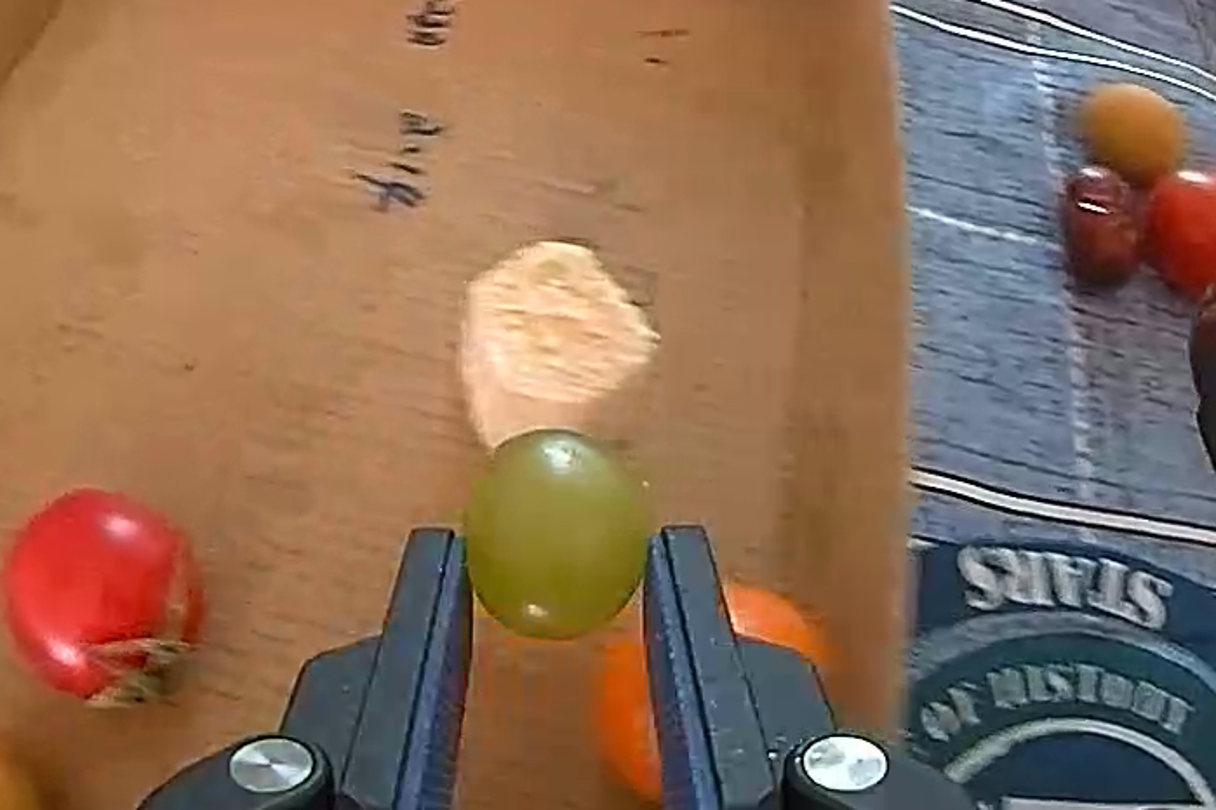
Q1. Scanning the picture right to left like Arabic text, which would you reach first, the green grape at [552, 520] or the red tomato at [98, 574]?
A1. the green grape

Q2. Which arrow key, right or left, moves a cursor on this image from the green grape at [552, 520] toward the red tomato at [98, 574]?
A2. left

